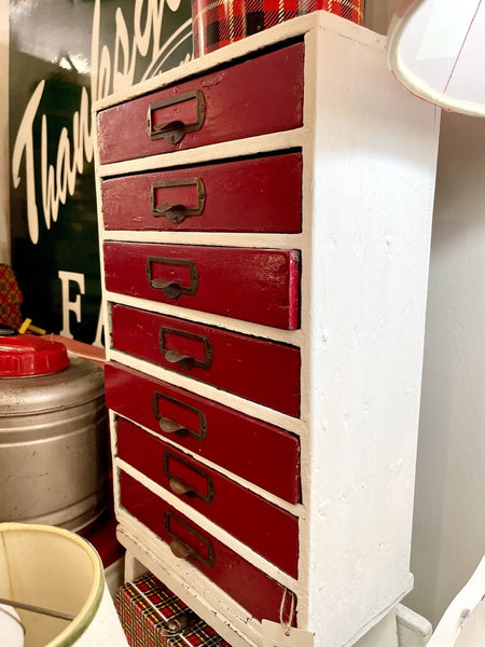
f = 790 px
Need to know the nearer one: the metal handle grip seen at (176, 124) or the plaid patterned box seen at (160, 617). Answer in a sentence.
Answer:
Of the metal handle grip seen at (176, 124) and the plaid patterned box seen at (160, 617), the one in front from the camera's view is the metal handle grip.
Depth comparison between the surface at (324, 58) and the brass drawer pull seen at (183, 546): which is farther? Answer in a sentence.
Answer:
Of the surface at (324, 58) and the brass drawer pull seen at (183, 546), the one farther from the camera is the brass drawer pull seen at (183, 546).
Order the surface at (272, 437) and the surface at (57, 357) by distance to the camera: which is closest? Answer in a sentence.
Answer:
For the surface at (272, 437) versus the surface at (57, 357), closer to the camera is the surface at (272, 437).
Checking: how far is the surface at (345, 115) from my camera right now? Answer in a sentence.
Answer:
The depth of the surface at (345, 115) is 0.719 m.
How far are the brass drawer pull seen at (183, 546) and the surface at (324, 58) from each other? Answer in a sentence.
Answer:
The Euclidean distance from the brass drawer pull seen at (183, 546) to the surface at (324, 58) measures 0.545 m.
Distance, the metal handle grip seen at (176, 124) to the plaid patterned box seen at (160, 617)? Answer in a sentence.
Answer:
As the crow flies, the metal handle grip seen at (176, 124) to the plaid patterned box seen at (160, 617) is 0.570 m.
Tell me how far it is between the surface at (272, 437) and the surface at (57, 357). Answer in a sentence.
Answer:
The 3D distance between the surface at (272, 437) and the surface at (57, 357) comes to 0.457 m.
